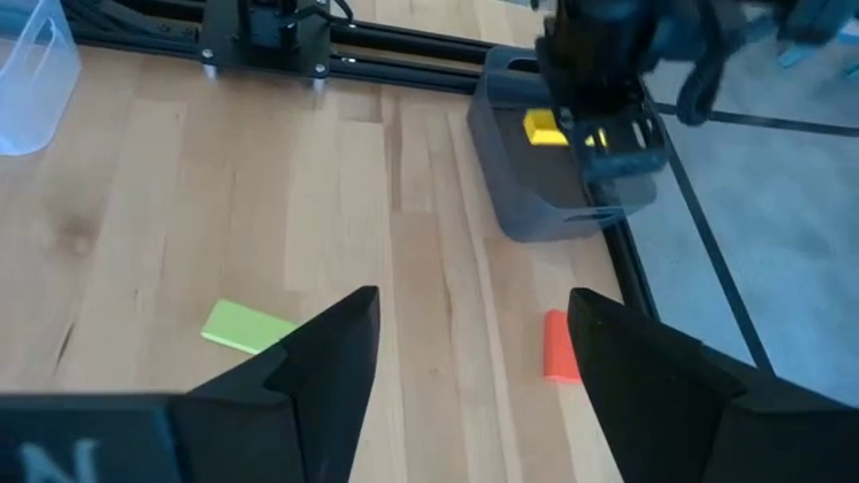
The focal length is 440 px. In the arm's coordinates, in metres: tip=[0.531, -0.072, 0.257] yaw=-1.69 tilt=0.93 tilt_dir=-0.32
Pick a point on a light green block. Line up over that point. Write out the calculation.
Light green block: pixel (239, 328)
Where the gripper would land: (355, 436)
Error right in the picture ≈ -0.096 m
Error up in the picture ≈ 0.070 m
Picture right, in the arm's axes = (cos(yaw), sin(yaw)) = (cos(-1.69), sin(-1.69)) = (-0.119, -0.993)
Picture up, in the arm's axes = (-sin(yaw), cos(yaw)) = (0.993, -0.119)
Move = error right × picture right + error up × picture up = -0.096 × (-0.119, -0.993) + 0.070 × (0.993, -0.119) = (0.081, 0.087) m
Goal = tip + move = (0.531, -0.072) + (0.081, 0.087) = (0.612, 0.015) m
Distance to move = √(0.081² + 0.087²) = 0.119 m
Lined up before the move (within 0.02 m)? 0.119 ≥ 0.02, so no
